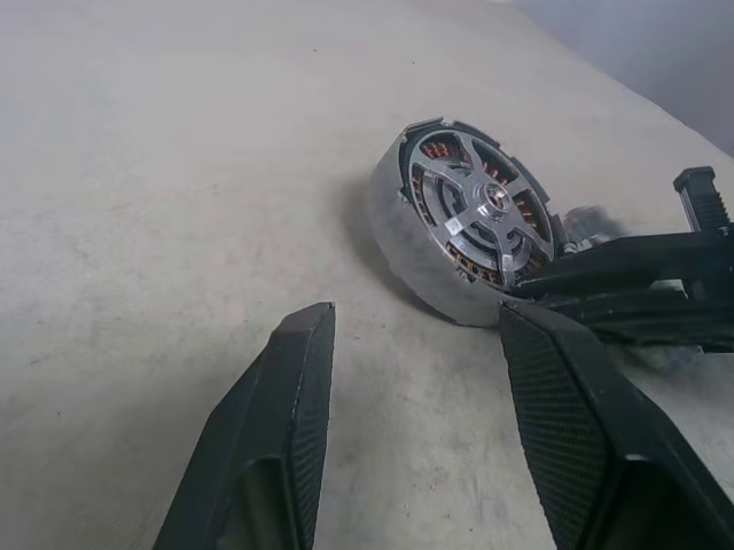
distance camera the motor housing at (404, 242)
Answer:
approx. 159 millimeters
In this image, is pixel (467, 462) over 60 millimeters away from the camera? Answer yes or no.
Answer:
yes
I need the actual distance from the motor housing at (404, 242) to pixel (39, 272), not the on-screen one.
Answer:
approx. 109 millimeters
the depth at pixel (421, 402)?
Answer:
approx. 140 millimeters
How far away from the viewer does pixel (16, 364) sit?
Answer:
approx. 104 millimeters
